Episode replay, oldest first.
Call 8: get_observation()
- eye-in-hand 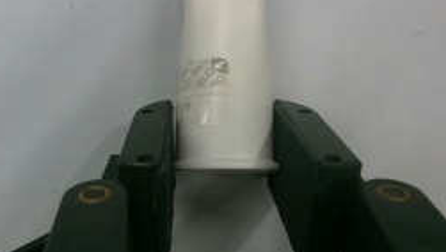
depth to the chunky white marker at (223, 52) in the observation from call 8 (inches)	3.2
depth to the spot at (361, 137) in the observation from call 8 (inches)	4.5
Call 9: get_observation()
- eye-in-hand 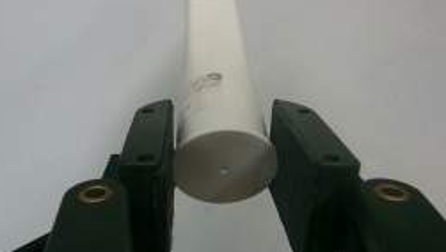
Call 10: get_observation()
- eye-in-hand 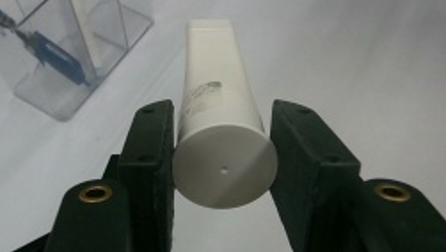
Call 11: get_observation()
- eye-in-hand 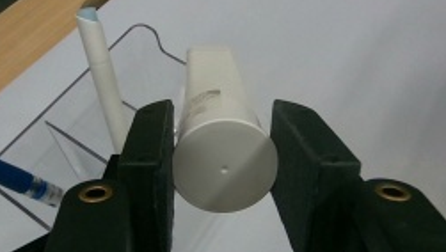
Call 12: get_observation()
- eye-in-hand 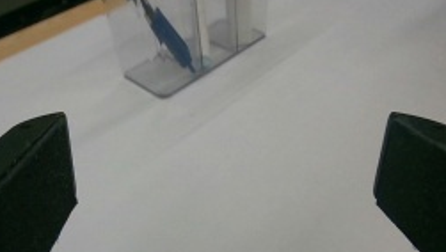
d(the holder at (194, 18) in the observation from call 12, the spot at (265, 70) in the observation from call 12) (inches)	2.9
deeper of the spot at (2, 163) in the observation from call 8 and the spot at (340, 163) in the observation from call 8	spot at (2, 163) in the observation from call 8
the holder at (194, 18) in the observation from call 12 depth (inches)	11.3
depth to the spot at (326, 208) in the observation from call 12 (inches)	8.4
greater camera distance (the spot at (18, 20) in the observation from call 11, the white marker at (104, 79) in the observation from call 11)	spot at (18, 20) in the observation from call 11
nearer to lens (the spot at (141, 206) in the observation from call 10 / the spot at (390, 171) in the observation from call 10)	spot at (141, 206) in the observation from call 10
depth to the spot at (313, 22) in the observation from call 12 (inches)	14.9
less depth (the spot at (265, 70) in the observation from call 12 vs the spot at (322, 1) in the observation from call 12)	spot at (265, 70) in the observation from call 12
